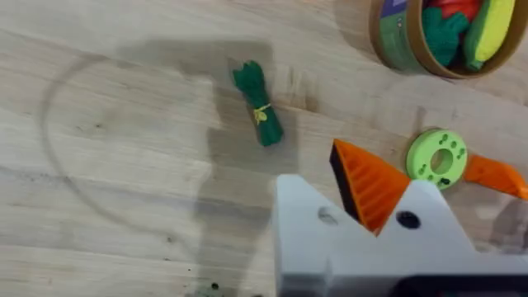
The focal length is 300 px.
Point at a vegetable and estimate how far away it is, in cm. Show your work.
Location: (490, 25)
Edge pixels: (471, 24), (503, 40)
Size in pixels = sqrt((503 - 471)^2 + (40 - 24)^2) = 36 px
Actual size ≈ 4.1 cm
Distance = focal length * actual size / size in pixels = 300 * 4.1 / 36 = 34.2 cm
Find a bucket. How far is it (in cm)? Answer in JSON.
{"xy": [402, 50], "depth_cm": 34.4}
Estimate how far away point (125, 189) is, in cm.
35.9
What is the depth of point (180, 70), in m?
0.36
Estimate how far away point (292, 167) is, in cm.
40.3
